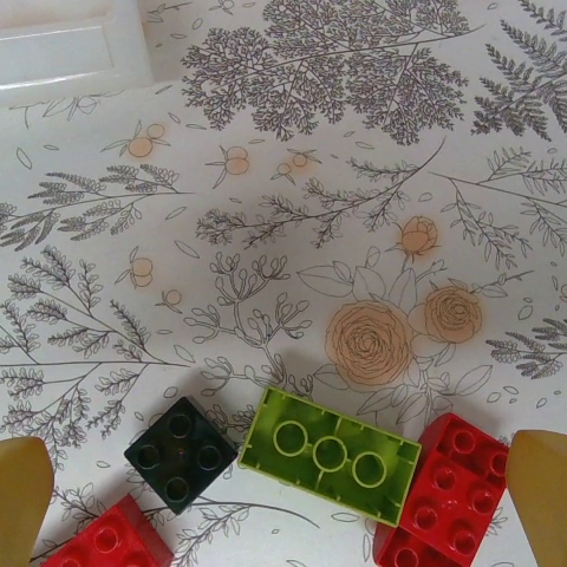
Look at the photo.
**Question:** What's the fingertip-to-target distance if the target is the square black four-stud brick seen at (181,454)?
**Answer:** 9.3cm

**Question:** Which is closest to the pincers, the long lime brick seen at (340,460) or the red plastic brick seen at (456,490)?
**Answer:** The long lime brick

